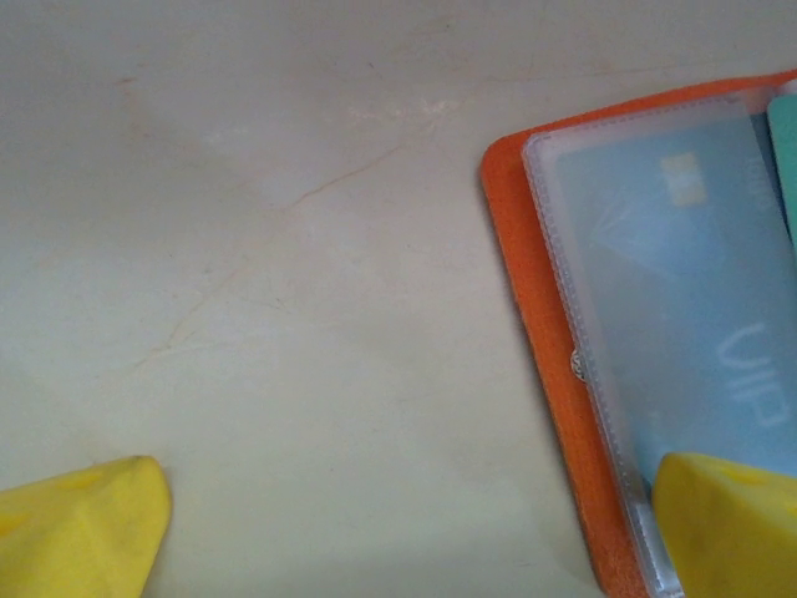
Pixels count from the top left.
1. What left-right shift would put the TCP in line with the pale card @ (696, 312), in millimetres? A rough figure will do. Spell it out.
right: sixty millimetres
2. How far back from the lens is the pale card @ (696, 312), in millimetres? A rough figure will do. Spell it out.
one hundred millimetres
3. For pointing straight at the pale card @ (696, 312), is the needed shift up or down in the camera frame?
up
